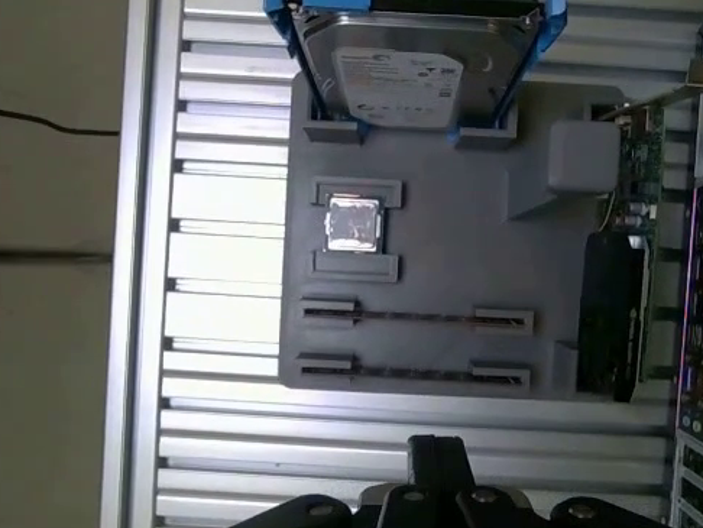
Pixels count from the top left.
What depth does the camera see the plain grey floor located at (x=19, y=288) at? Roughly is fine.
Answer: roughly 124 centimeters
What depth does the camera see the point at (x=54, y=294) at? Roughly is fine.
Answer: roughly 123 centimeters
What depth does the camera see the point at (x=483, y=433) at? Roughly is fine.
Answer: roughly 37 centimeters
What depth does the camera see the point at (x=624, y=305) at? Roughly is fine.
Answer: roughly 29 centimeters
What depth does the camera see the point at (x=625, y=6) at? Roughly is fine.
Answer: roughly 37 centimeters
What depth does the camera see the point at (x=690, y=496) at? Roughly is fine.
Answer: roughly 33 centimeters
